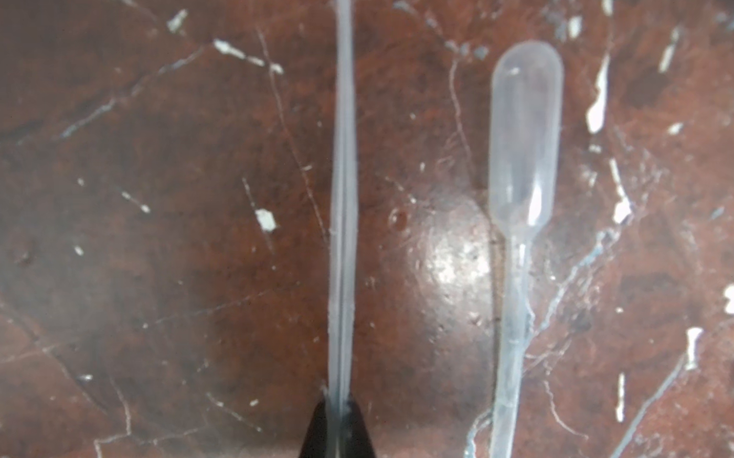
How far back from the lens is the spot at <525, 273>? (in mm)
89 mm

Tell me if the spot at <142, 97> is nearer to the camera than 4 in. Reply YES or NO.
YES

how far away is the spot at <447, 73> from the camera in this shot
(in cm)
7.3 cm

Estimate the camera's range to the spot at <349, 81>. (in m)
0.071 m

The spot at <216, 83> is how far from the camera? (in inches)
2.7 in

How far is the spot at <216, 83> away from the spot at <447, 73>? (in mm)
47 mm

